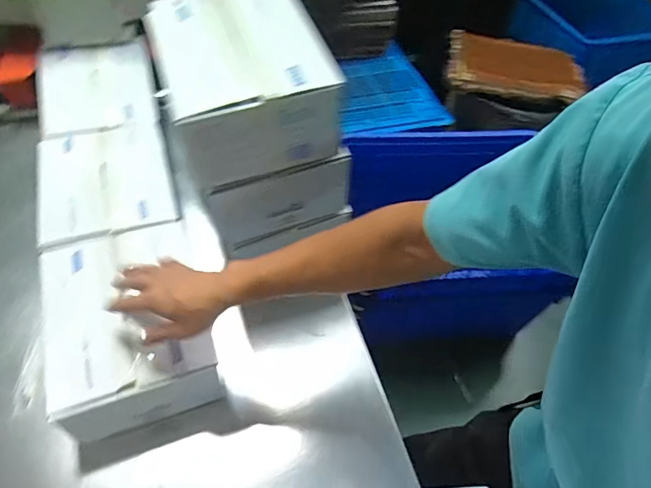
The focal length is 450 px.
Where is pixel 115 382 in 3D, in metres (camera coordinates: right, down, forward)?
(-0.247, 0.163, 0.526)

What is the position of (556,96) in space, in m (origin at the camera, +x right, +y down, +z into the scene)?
(0.715, -0.457, 1.385)

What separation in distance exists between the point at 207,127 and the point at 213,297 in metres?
0.190

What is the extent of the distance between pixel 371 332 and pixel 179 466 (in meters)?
0.834

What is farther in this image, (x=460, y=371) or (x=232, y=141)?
(x=460, y=371)

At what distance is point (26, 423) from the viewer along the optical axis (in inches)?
24.35

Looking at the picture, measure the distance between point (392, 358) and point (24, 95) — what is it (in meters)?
1.141

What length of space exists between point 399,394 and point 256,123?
1.123 m

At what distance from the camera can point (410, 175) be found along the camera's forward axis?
1407mm

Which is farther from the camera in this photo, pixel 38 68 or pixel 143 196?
pixel 38 68

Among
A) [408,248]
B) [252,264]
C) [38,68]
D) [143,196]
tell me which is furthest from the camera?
[38,68]

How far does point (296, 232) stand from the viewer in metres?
0.704

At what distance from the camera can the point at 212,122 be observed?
0.499 meters

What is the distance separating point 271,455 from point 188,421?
12.2 centimetres

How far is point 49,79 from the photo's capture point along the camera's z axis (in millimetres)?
831

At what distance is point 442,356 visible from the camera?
1353 millimetres

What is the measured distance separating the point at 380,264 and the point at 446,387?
1.070 metres

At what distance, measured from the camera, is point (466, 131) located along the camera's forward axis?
1.346 meters

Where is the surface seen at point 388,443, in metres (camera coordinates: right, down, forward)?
(0.084, 0.265, 0.594)

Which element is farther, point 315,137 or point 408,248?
point 315,137

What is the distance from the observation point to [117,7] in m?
0.889

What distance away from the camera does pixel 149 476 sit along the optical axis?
56.6 cm

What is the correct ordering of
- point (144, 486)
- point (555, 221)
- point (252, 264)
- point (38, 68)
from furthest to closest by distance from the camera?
1. point (38, 68)
2. point (144, 486)
3. point (252, 264)
4. point (555, 221)
